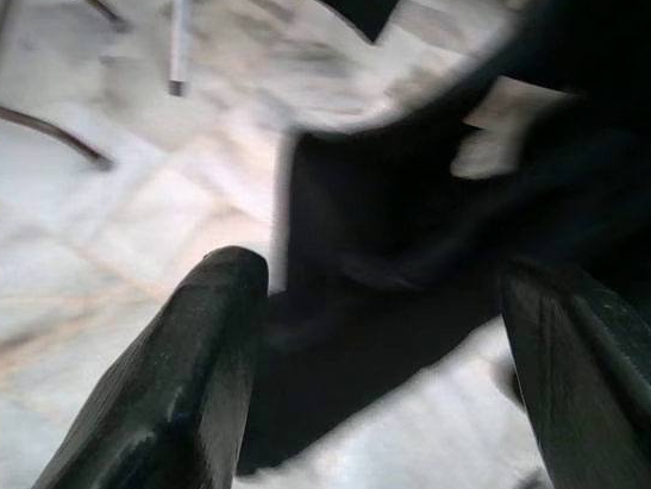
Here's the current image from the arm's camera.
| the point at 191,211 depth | 936 millimetres |
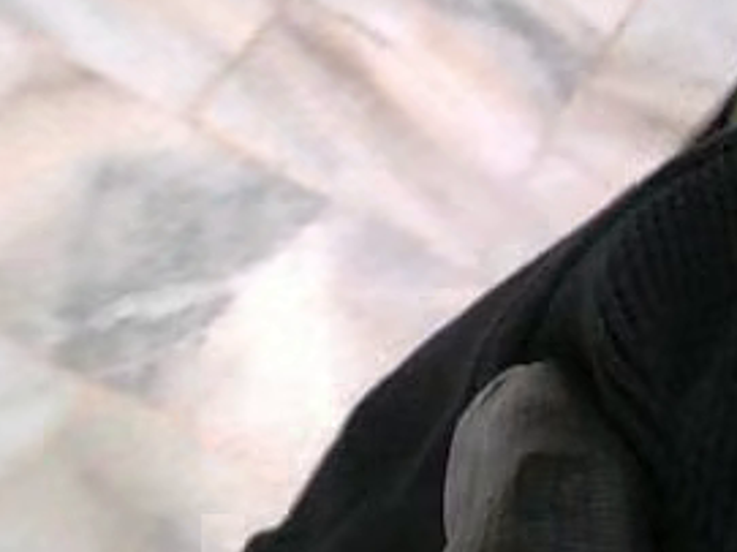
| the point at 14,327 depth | 804 millimetres |
